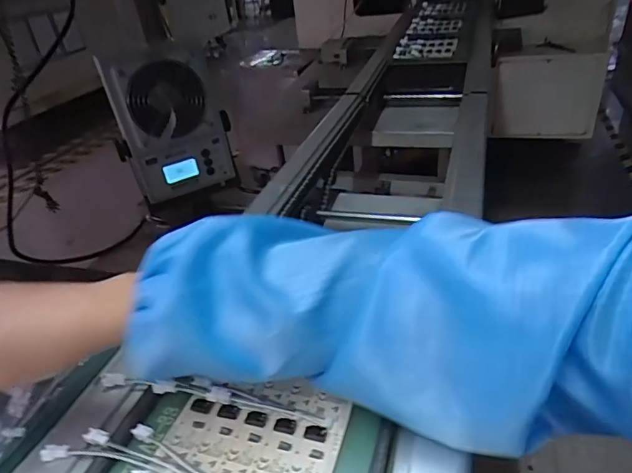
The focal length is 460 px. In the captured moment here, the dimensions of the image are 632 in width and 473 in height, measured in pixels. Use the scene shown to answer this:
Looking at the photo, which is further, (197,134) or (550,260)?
(197,134)

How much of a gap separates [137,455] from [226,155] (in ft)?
1.665

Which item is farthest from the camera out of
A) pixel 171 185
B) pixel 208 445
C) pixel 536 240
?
pixel 171 185

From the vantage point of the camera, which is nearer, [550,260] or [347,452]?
[550,260]

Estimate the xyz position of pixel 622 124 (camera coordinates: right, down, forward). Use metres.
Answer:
(1.631, -0.599, 2.434)

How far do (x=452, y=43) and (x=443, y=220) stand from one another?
838 millimetres

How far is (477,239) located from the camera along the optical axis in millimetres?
287

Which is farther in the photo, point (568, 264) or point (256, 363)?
point (256, 363)

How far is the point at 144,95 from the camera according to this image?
25.71 inches

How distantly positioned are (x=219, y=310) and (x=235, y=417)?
0.388 ft

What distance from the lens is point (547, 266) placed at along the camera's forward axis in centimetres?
25.3

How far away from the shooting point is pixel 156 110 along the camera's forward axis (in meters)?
0.662

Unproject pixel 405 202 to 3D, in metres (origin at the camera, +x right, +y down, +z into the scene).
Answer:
(0.156, -0.059, 0.799)

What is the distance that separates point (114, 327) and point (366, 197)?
563 mm

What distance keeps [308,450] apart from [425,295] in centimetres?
14.8

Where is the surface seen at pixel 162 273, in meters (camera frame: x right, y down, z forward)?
(-0.096, 0.023, 0.285)

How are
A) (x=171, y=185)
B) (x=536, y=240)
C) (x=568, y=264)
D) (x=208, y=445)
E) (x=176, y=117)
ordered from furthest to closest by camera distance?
(x=171, y=185) → (x=176, y=117) → (x=208, y=445) → (x=536, y=240) → (x=568, y=264)

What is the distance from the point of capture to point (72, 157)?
2.453 meters

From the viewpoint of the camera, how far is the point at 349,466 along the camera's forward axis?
0.318m

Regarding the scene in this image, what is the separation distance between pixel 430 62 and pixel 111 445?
940mm

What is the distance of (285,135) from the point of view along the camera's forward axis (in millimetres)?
1261

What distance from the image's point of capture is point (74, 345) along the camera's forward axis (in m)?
0.304

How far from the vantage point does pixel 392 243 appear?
1.004ft
